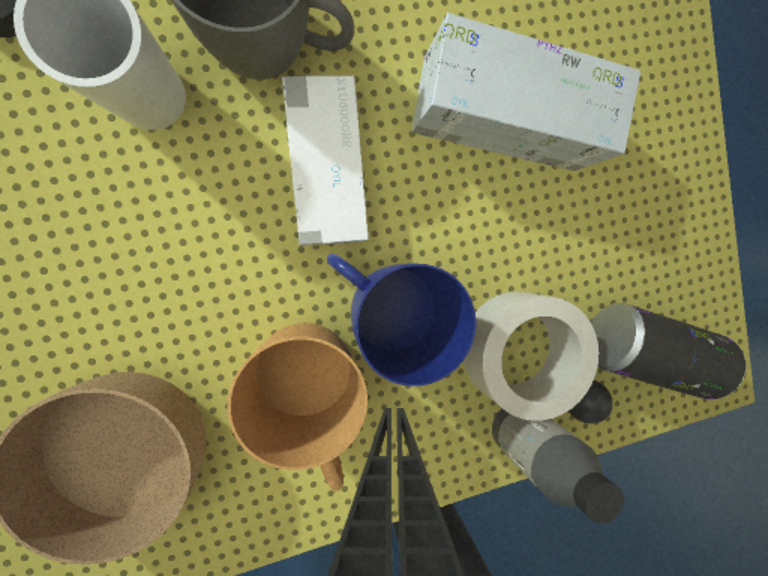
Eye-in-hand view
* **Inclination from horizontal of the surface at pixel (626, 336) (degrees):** 90
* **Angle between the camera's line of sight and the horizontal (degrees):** 80
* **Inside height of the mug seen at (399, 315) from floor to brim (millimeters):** 85
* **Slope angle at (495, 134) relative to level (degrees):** 90
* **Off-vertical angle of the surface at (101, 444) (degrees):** 90
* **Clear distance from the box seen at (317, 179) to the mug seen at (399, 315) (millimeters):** 12
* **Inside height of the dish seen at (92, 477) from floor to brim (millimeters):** 45
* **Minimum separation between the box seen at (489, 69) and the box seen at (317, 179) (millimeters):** 51
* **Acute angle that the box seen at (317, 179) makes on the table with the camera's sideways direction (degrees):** 85
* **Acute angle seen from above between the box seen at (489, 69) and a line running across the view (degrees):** 10
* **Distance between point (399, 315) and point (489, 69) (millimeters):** 212
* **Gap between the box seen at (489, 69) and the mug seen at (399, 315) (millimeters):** 118
